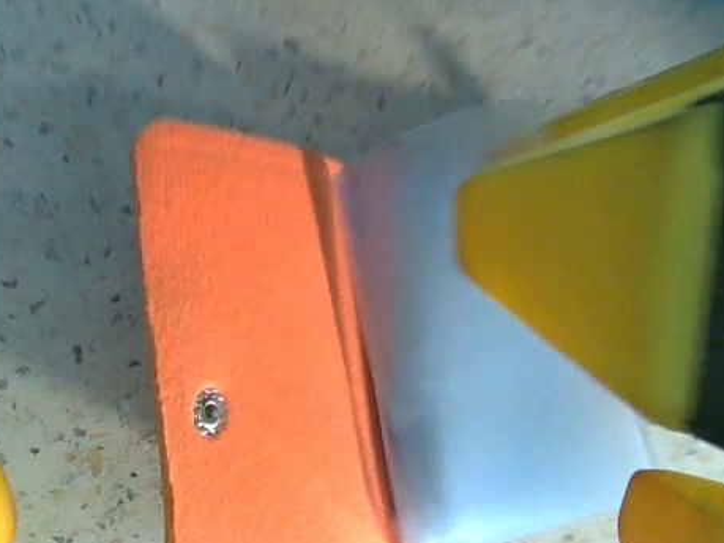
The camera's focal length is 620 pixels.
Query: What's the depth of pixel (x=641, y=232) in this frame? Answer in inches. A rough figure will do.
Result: 3 inches
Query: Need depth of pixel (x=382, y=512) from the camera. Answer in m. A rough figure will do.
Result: 0.15 meters
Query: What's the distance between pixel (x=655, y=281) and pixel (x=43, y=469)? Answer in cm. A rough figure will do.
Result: 13 centimeters
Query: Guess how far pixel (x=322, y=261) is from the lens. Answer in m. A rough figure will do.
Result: 0.14 meters
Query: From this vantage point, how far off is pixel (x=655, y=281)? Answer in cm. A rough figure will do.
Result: 7 centimeters
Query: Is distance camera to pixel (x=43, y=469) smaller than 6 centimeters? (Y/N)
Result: N
